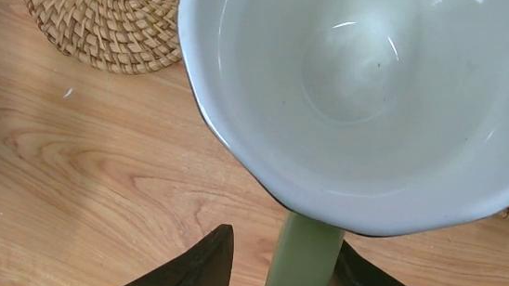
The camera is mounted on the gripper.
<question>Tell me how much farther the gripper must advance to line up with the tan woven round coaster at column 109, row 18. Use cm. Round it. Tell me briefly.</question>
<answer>10 cm from the fingertips.</answer>
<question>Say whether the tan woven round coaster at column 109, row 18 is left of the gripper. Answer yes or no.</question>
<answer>yes</answer>
